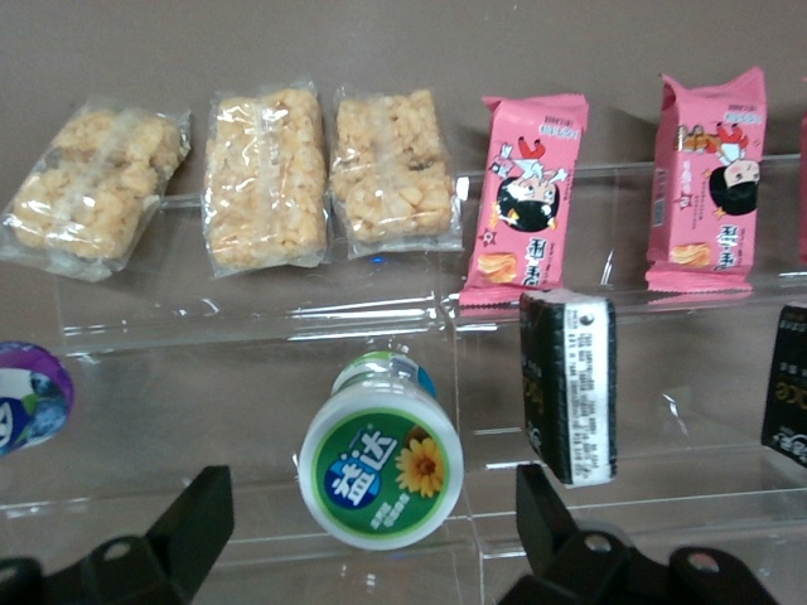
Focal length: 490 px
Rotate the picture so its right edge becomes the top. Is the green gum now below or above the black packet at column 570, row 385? below
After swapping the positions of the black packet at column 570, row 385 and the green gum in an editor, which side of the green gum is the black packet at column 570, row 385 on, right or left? left
